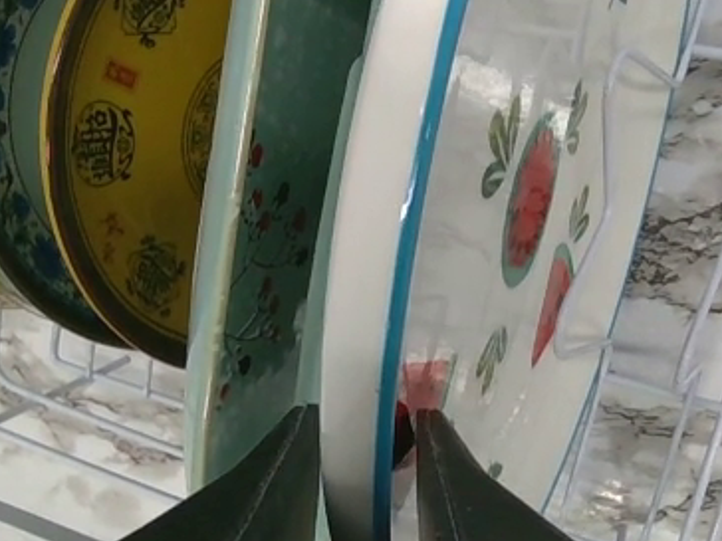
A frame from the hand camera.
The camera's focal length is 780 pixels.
Between the spot at pixel (102, 270) and the white watermelon plate located at (554, 143), how far is it? Tell me briefly. Close to 124 millimeters.
What's the range from the camera to the spot at pixel (213, 540)? Tell me briefly. The camera is 84 millimeters from the spot at pixel (213, 540).
Find the distance between the spot at pixel (623, 512) and the camera. Tell me briefly. Depth: 286 millimeters.
